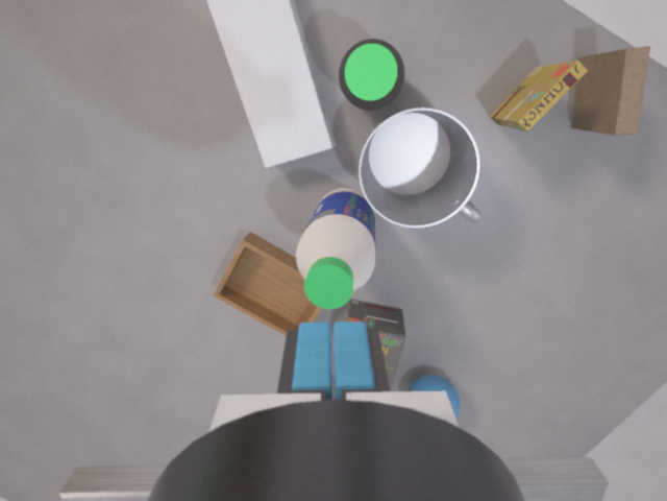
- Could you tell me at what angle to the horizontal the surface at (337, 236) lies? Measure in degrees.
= 63
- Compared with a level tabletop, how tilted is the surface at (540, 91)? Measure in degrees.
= 89
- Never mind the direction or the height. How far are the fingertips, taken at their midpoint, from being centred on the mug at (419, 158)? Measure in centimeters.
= 5
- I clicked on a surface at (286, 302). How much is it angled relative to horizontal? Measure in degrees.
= 0
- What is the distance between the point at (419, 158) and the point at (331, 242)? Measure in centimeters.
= 14
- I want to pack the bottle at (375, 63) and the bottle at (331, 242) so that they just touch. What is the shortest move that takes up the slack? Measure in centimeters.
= 7
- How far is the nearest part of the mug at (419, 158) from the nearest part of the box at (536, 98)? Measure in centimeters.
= 3
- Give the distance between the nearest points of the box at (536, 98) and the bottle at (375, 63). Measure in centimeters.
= 8
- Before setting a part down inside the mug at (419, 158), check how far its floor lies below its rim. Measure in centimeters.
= 8
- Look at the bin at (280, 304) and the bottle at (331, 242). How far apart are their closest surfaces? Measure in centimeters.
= 3
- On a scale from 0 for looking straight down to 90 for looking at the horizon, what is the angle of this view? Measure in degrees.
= 21
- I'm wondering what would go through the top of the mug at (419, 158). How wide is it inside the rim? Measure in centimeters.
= 8
